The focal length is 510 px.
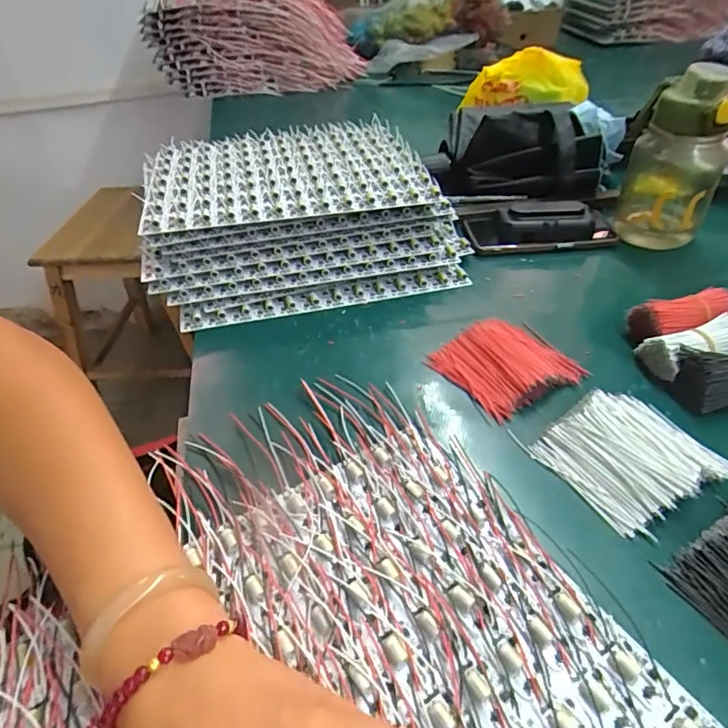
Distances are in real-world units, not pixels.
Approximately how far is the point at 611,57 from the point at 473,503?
3.848 ft

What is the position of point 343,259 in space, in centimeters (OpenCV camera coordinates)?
(-2.1, -10.4, 51.0)

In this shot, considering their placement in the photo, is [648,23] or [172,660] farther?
[648,23]

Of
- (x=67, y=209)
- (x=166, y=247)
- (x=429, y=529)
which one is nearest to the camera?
(x=429, y=529)

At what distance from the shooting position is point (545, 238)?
56.4 cm

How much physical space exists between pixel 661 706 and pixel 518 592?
0.257 ft

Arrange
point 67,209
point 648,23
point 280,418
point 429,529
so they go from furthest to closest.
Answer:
point 67,209 > point 648,23 > point 280,418 > point 429,529

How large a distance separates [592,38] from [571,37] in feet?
0.13

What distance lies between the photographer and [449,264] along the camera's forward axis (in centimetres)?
53.0

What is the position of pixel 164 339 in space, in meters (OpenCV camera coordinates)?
(-0.647, -0.080, 1.656)

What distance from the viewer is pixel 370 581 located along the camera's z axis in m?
0.29

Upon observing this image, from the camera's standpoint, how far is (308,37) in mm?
1033

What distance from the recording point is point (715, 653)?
262 mm

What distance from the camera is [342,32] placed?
1.11m

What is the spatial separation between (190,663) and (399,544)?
5.30 inches

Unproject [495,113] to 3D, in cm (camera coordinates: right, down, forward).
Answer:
(16.3, -31.3, 63.7)

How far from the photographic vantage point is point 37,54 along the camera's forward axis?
115.9cm

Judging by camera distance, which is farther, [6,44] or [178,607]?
[6,44]

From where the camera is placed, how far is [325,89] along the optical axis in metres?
1.05

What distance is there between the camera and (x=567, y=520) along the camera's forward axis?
0.32 m

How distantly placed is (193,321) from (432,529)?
0.968ft

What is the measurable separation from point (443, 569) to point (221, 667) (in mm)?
134
